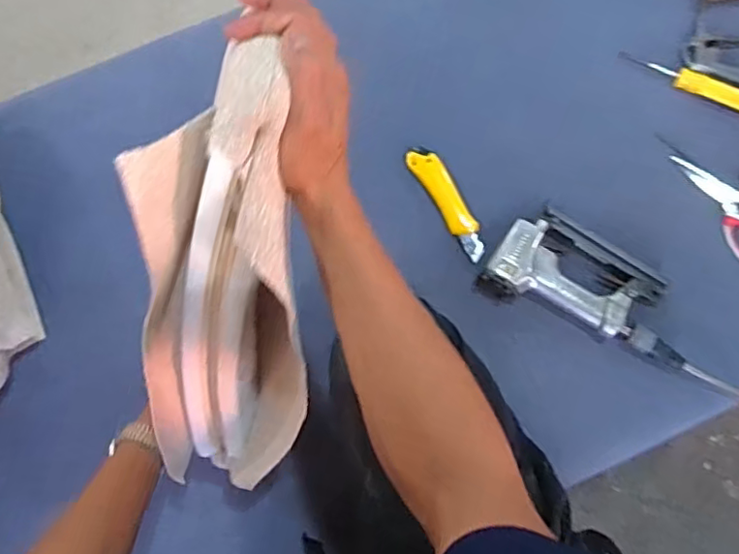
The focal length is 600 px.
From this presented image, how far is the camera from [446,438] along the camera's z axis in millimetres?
384

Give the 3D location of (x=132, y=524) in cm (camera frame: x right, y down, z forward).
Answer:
(-20.4, 21.3, 52.0)

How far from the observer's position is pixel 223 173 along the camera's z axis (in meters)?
0.382

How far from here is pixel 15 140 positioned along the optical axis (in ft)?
2.703

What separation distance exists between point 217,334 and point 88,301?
389 millimetres

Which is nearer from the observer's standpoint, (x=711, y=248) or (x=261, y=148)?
(x=261, y=148)

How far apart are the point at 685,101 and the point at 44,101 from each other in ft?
2.833

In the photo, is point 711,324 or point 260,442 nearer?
point 260,442

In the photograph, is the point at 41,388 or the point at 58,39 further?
the point at 58,39

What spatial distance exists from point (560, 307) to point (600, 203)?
17.4 cm

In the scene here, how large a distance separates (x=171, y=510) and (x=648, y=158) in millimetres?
737

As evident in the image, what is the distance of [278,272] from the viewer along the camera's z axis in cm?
40.0

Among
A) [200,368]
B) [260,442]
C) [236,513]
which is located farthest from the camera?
[236,513]

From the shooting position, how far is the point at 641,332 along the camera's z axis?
710mm

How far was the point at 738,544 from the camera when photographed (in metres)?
1.330

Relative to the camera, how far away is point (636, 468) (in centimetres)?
137.9

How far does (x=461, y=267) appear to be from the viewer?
764mm

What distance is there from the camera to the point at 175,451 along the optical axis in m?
0.555

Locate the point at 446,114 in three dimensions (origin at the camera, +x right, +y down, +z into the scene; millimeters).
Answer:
(114, -241, 896)

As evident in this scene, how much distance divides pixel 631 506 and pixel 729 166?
910 mm

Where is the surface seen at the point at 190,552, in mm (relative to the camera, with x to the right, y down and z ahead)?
(-206, 317, 694)

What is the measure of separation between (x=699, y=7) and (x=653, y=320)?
44.8cm

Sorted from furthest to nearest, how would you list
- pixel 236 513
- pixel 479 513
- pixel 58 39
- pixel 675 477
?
pixel 58 39
pixel 675 477
pixel 236 513
pixel 479 513
